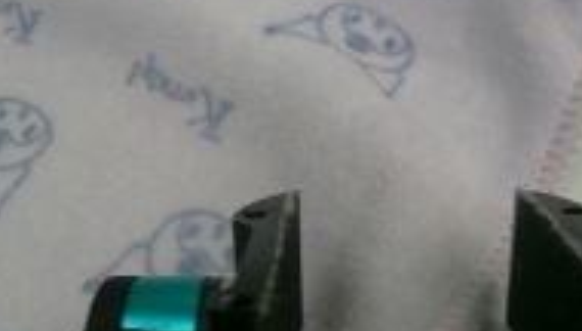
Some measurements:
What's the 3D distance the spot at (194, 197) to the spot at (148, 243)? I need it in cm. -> Just about 1.2 cm.
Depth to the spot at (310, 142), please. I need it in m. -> Around 0.118 m.
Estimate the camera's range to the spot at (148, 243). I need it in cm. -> Close to 11.9 cm.
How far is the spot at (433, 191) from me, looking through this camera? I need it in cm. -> Close to 10.4 cm.
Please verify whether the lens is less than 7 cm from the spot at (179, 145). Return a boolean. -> False
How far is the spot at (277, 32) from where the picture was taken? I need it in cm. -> I'd estimate 13.9 cm.
